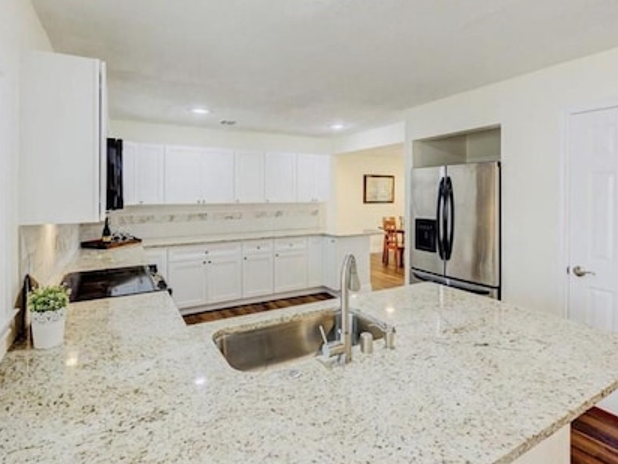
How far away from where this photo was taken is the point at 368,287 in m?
5.65

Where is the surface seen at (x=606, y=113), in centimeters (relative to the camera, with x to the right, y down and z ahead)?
(183, -73, 242)

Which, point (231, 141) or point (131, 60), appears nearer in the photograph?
point (131, 60)

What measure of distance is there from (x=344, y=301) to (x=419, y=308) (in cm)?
54

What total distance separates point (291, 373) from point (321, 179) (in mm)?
4497

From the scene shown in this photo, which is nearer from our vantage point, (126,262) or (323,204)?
(126,262)

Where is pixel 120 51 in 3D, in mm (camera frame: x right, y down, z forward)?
(-1144, -1093, 2231)

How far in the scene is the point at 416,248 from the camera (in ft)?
12.4

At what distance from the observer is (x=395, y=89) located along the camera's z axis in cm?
310

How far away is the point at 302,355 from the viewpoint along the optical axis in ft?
5.73

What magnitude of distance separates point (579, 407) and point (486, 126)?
2.56 meters

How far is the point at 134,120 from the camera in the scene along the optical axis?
418 cm

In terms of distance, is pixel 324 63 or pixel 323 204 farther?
pixel 323 204

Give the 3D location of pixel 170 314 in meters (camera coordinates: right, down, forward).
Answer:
(-0.62, 0.36, 1.68)

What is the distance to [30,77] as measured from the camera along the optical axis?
4.63 feet

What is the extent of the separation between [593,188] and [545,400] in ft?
6.64

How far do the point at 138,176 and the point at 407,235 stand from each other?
301 centimetres

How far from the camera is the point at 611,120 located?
2407 millimetres

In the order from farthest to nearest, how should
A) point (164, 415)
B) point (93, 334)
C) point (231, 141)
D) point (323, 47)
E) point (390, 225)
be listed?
point (390, 225) > point (231, 141) > point (323, 47) > point (93, 334) > point (164, 415)

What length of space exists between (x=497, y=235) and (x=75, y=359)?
2.94 metres

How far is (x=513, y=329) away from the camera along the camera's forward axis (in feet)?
5.16

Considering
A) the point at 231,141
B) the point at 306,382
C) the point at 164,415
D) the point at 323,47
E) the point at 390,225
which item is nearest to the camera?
the point at 164,415

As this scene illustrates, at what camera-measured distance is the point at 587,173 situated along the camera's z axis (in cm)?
255
